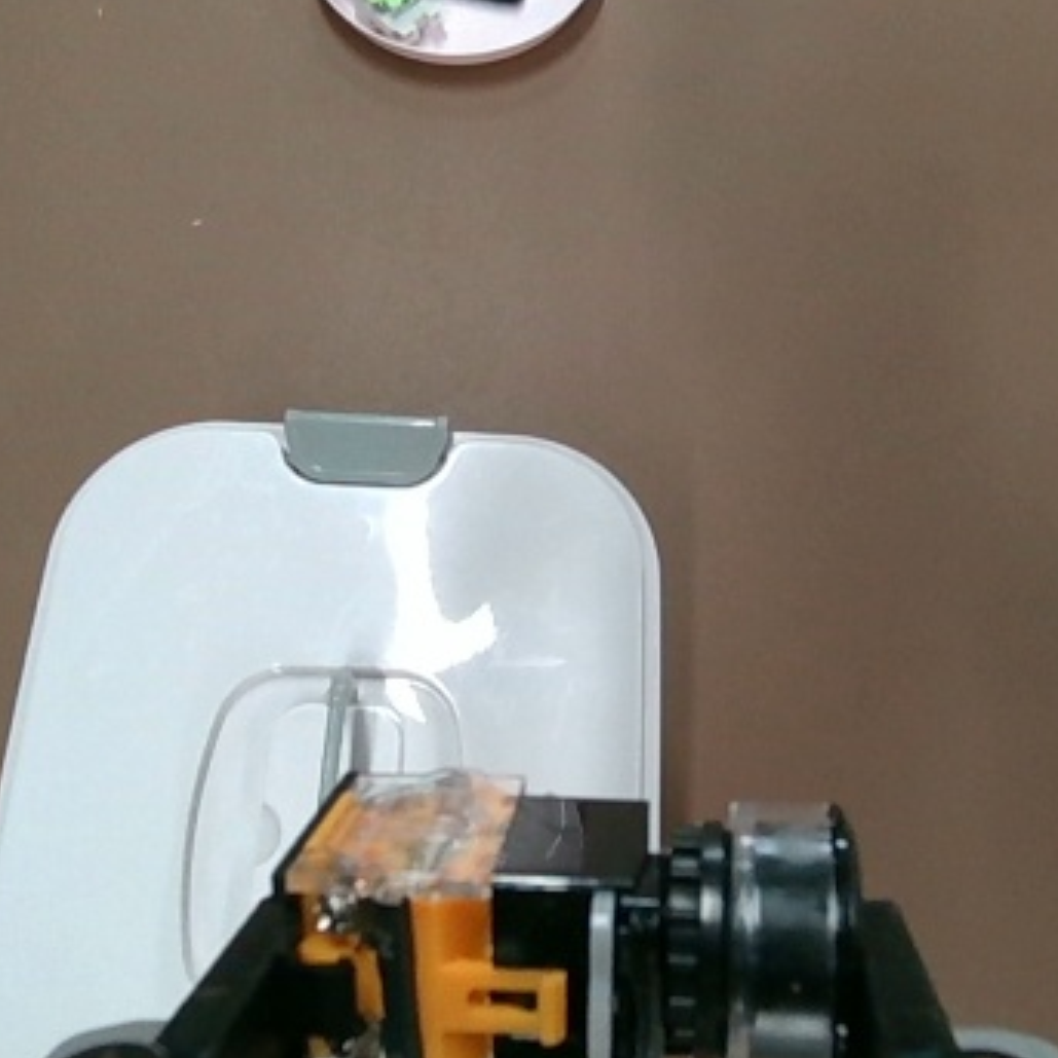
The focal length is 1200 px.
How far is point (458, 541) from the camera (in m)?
0.467
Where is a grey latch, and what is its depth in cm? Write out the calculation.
Pixel: (328, 448)
Endpoints: (284, 445), (444, 453)
Apparent size = √((444 - 284)² + (453 - 445)²) = 160 px
True size ≈ 6.3 cm
Depth = focal length · true size / apparent size = 1200 · 6.3 / 160 = 47.2 cm
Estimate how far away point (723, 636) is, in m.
0.621
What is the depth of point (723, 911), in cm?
13.7
